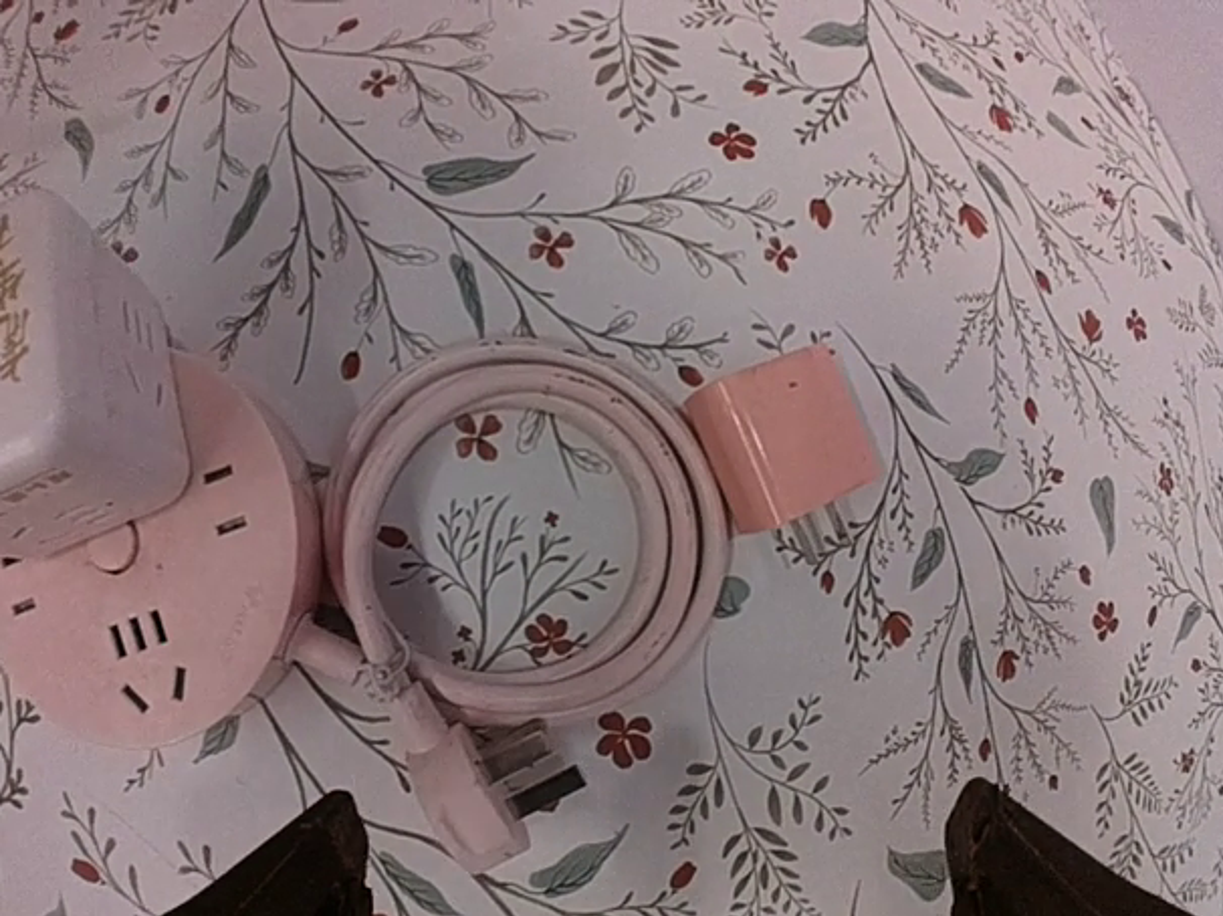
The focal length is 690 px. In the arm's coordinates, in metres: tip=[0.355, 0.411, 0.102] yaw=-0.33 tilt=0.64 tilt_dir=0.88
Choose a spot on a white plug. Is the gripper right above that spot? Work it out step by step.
White plug: at (91, 432)
Where the gripper would land: (571, 724)
Gap right in the image: about -0.095 m
Gap up in the image: about 0.062 m
Image right, in the arm's axes = (cos(yaw), sin(yaw)) = (cos(-0.33), sin(-0.33)) = (0.946, -0.324)
Image up, in the arm's axes = (-sin(yaw), cos(yaw)) = (0.324, 0.946)
Move = gap right * image right + gap up * image up = -0.095 * (0.946, -0.324) + 0.062 * (0.324, 0.946) = (-0.070, 0.089) m
Target = tip + move = (0.355, 0.411) + (-0.070, 0.089) = (0.285, 0.500) m
Length of the move = sqrt((-0.070)^2 + 0.089^2) = 0.113 m
Lined up (within 0.02 m)? 0.113 >= 0.02, so no
